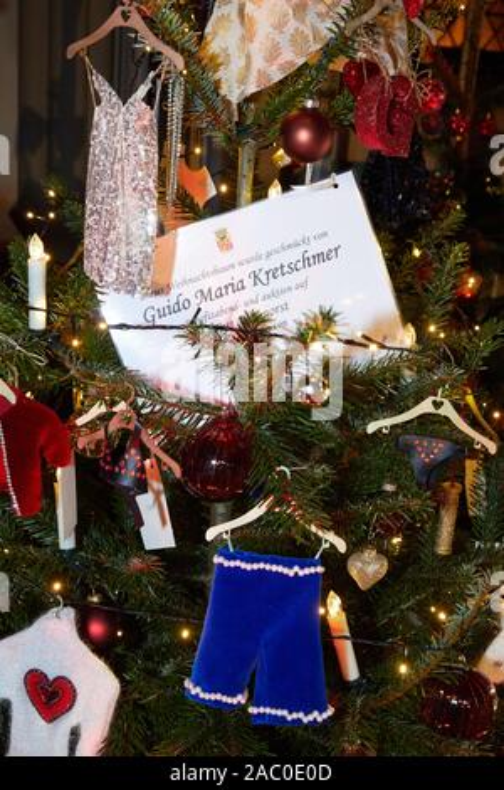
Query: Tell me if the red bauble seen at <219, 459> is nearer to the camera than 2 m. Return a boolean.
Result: true
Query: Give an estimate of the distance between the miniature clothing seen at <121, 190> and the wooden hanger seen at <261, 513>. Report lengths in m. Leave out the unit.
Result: 0.34
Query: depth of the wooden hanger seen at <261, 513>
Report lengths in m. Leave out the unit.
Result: 1.19
